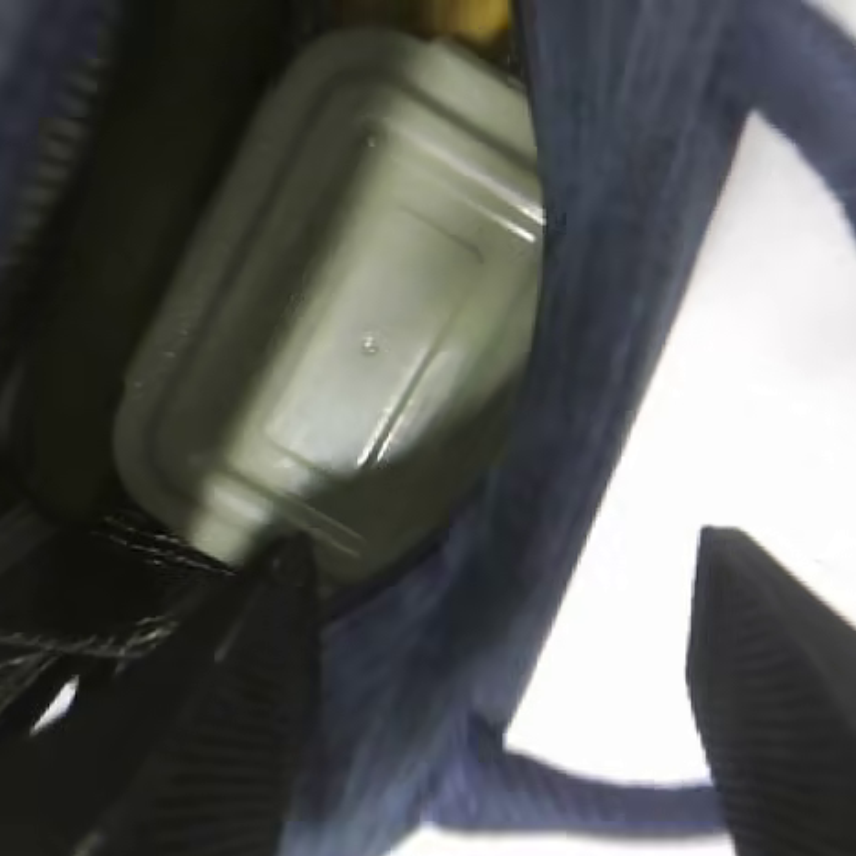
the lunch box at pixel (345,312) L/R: left
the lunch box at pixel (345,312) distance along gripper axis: 12.5 cm
